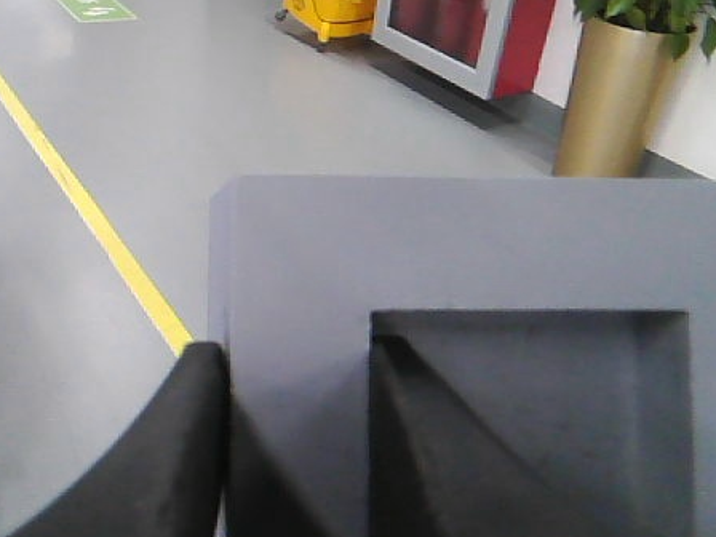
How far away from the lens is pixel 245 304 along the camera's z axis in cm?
11.1

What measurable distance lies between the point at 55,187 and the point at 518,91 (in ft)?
5.56

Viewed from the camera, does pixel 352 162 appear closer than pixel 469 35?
Yes

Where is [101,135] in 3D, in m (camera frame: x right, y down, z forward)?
(-0.813, -0.422, 2.429)

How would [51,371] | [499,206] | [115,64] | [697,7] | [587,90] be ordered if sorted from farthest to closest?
[115,64] > [587,90] > [697,7] > [51,371] > [499,206]

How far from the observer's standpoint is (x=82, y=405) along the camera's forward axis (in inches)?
58.42

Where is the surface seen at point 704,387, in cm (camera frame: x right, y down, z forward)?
(5.0, 1.7, 12.3)

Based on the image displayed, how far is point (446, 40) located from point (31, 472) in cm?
219.6

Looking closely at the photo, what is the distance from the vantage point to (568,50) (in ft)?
9.23

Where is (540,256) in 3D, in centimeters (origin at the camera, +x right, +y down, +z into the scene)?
(2.6, -0.2, 11.7)

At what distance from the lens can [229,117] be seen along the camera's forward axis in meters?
2.69

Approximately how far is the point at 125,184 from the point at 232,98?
2.547 ft

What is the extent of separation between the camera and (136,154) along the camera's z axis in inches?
92.85

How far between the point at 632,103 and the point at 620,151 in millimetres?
162

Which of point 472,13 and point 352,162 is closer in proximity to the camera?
point 352,162

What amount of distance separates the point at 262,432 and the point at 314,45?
351.7 cm

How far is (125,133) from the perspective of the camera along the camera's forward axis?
2.46 metres

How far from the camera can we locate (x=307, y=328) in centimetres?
11.1

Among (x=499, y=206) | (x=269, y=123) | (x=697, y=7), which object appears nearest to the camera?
(x=499, y=206)

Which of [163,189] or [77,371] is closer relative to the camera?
[77,371]

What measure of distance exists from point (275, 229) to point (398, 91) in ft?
10.16

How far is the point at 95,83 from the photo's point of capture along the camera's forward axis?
109.29 inches

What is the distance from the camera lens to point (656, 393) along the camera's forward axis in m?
0.13
